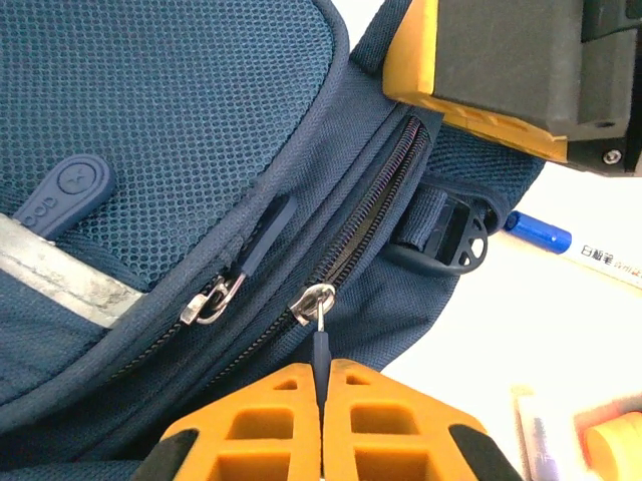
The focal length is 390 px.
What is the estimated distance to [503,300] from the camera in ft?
0.638

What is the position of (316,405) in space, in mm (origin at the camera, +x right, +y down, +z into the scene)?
(0, 30, 71)

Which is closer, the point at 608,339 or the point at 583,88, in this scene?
the point at 583,88

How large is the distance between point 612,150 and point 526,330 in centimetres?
12.5

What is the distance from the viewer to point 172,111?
10.1 centimetres

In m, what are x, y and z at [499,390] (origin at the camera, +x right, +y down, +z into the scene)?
(0.083, 0.069, 0.180)

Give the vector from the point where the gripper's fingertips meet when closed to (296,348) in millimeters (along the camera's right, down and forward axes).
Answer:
(-9, -1, 30)

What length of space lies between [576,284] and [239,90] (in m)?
0.205

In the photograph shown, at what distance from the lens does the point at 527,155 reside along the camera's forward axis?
135mm

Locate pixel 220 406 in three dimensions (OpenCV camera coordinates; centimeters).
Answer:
(-1.8, 3.0, 7.1)

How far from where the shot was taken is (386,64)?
0.328ft

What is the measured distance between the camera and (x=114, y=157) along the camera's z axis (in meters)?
0.095

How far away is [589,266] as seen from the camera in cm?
21.7

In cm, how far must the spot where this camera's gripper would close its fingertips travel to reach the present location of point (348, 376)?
1.3

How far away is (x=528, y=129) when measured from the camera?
8.7 cm

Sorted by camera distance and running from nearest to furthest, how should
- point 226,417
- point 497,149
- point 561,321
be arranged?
point 226,417
point 497,149
point 561,321

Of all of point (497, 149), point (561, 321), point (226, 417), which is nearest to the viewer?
point (226, 417)

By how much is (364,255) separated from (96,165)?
0.077m

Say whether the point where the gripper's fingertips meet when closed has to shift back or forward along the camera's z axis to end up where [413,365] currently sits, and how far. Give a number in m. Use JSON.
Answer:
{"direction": "forward", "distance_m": 0.079}

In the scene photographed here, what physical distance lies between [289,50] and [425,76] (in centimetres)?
4.3

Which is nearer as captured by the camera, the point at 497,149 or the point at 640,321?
the point at 497,149

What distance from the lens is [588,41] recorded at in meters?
0.075

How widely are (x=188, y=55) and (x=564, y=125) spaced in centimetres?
9.4

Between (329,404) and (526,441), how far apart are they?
0.151m

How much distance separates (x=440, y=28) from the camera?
0.287ft

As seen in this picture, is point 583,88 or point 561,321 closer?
point 583,88

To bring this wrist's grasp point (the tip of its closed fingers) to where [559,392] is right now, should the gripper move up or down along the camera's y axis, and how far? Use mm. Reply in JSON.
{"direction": "down", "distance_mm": 40}
